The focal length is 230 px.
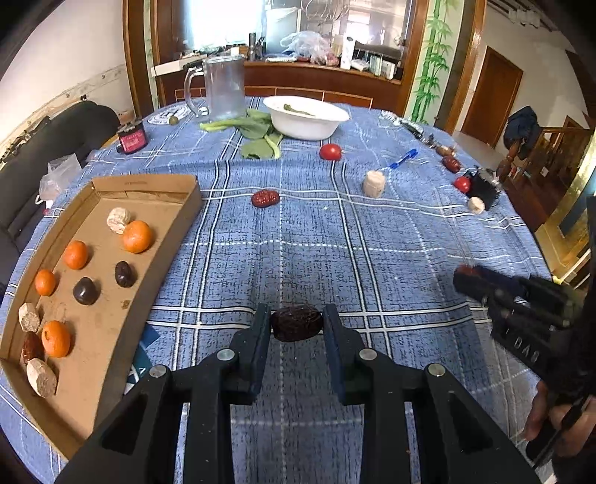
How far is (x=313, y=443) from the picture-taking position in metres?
0.114

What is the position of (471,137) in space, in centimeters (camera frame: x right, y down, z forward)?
(339.1, -220.7, 307.7)

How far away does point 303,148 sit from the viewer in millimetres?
343

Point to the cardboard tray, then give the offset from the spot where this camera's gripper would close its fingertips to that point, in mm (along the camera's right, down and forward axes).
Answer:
[160, 260], offset (-114, -26, 37)

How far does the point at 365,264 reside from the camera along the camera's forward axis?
0.212 metres

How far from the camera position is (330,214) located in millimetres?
250

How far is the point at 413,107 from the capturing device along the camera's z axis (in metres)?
0.833

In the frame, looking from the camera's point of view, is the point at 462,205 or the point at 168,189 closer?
the point at 168,189

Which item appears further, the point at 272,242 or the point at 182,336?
the point at 272,242

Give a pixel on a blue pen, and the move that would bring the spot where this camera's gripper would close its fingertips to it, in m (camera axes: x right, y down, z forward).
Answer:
[407,156], offset (0.201, -0.205, 0.227)

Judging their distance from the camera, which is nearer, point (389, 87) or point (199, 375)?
point (199, 375)

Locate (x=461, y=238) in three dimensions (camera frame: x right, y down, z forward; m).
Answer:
(0.219, -0.017, 0.248)

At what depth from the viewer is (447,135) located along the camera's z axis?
0.496 meters

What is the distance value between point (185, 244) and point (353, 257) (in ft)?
0.548

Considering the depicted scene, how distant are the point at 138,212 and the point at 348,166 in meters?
0.286

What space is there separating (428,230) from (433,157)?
0.781ft

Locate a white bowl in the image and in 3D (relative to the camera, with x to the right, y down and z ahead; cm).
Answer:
(305, 119), at (1.3, -20.1, 31.1)

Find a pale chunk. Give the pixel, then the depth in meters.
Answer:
(373,183), 0.261 meters

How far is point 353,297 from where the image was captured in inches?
7.43

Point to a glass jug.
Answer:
(223,88)

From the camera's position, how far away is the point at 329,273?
20.3 centimetres

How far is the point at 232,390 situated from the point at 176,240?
0.167 metres

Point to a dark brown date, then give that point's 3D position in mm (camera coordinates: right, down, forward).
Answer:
(296, 322), at (0, 36, 112)
